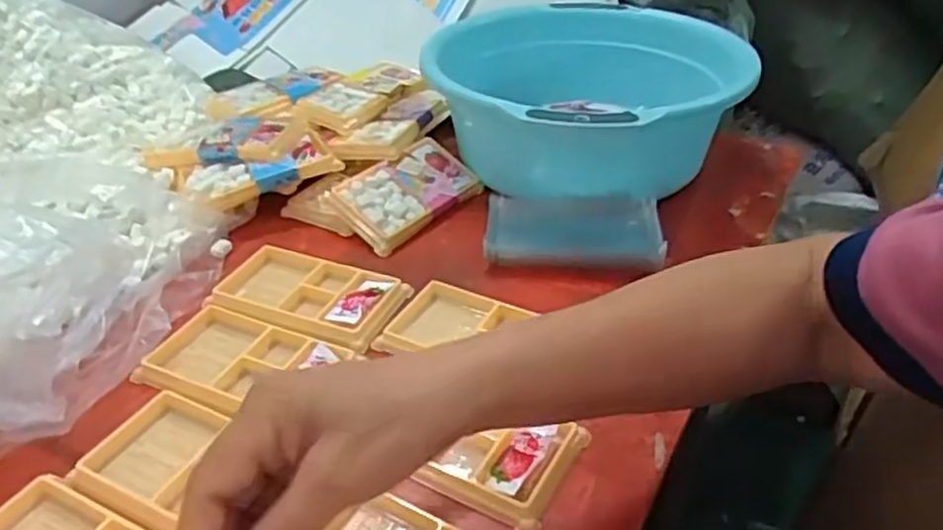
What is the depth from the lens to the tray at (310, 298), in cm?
55.0
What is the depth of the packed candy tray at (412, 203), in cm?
65.0
